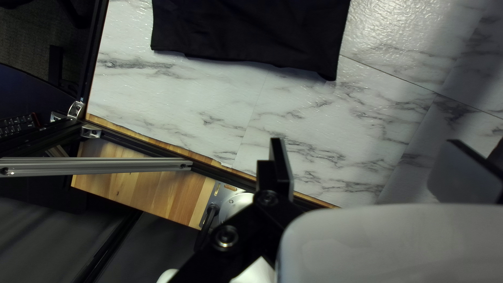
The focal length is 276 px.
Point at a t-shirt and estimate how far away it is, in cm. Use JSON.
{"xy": [251, 31], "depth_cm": 48.3}
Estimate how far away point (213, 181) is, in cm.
58.6
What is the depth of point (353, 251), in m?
0.067
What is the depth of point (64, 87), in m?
1.381
